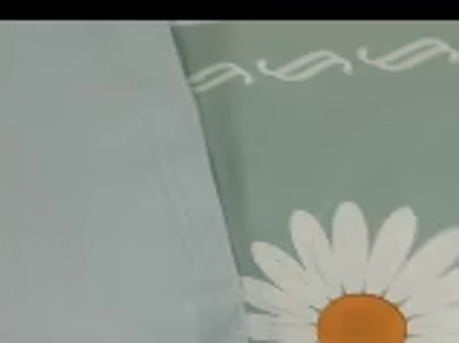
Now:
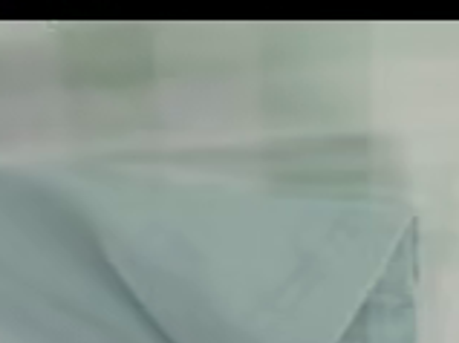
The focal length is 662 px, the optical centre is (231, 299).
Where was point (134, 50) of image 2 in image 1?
out of view
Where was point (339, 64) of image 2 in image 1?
out of view
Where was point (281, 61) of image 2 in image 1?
out of view
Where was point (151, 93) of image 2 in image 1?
out of view
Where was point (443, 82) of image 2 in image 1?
out of view
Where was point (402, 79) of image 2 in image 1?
out of view
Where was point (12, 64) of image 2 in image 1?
out of view
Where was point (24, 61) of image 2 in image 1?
out of view
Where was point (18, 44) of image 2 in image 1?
out of view
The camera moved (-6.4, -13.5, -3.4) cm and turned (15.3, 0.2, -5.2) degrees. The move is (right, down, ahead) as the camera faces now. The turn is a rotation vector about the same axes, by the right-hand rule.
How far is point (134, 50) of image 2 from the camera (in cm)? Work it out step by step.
Same point in image 1: out of view, so can't triangulate
Depth: about 25.2 cm
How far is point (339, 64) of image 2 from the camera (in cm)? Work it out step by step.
Same point in image 1: out of view, so can't triangulate
Depth: about 23.7 cm
